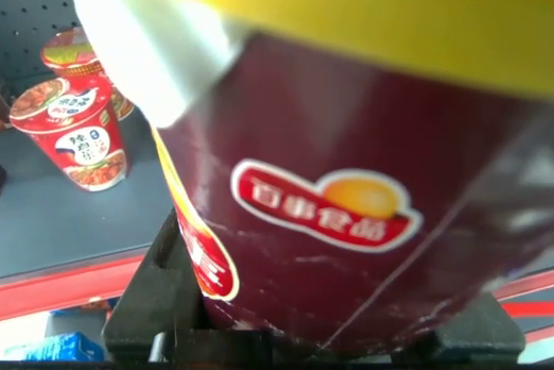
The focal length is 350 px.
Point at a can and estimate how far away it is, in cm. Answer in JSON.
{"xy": [63, 113], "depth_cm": 33.0}
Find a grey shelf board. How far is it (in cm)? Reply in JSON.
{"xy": [53, 225], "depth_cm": 37.1}
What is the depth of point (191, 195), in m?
0.049
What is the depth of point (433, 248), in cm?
4.5
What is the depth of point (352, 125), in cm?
3.6
